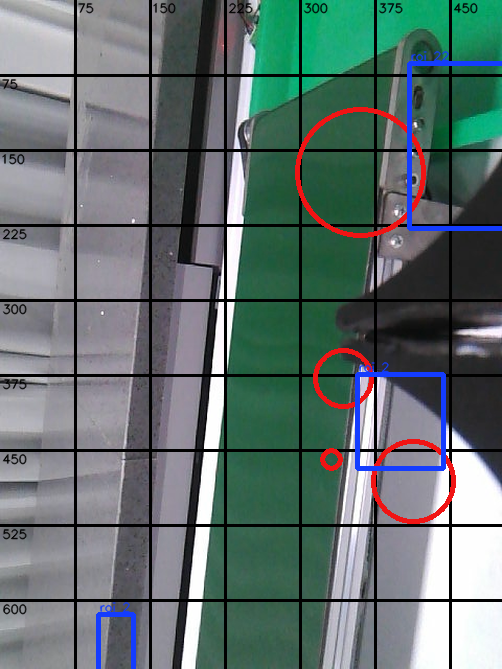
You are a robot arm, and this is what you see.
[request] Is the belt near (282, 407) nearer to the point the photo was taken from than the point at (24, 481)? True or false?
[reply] True.
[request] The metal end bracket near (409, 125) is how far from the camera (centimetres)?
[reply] ~26.6 centimeters.
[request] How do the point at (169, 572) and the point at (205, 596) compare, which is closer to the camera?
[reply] The point at (205, 596).
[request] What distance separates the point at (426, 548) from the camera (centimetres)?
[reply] ~31.6 centimeters.
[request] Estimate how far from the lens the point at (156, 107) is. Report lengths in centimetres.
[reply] ~53.6 centimeters.
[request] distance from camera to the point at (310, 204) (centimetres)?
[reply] ~32.4 centimeters.
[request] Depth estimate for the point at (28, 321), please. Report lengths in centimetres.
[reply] ~110.0 centimeters.
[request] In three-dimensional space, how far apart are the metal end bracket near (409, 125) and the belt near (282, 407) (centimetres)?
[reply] ~17.9 centimeters.
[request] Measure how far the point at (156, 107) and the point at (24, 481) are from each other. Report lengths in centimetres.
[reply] ~90.1 centimeters.
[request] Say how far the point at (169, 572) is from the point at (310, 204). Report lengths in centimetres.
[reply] ~47.1 centimeters.
